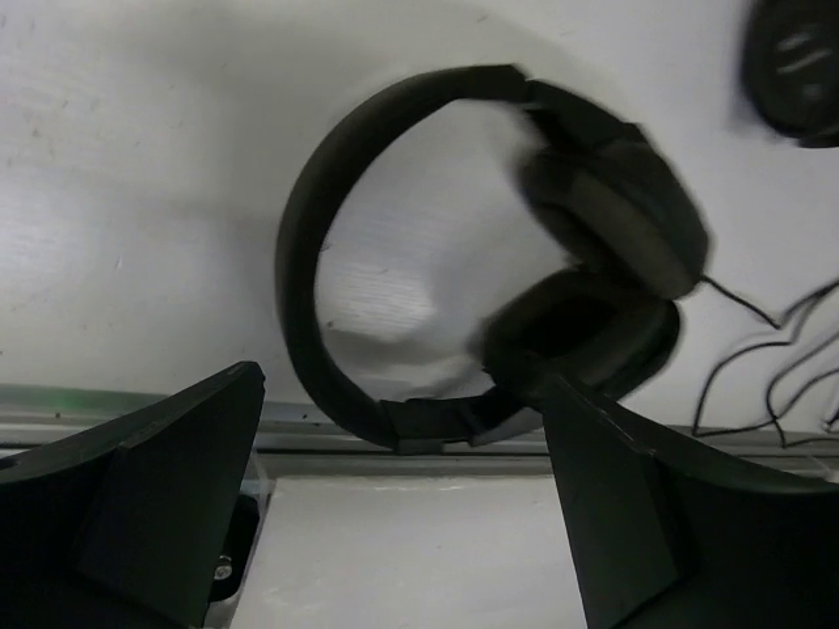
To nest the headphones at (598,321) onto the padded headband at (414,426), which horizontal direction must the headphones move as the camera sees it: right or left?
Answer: left
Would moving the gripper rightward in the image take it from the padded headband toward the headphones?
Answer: yes
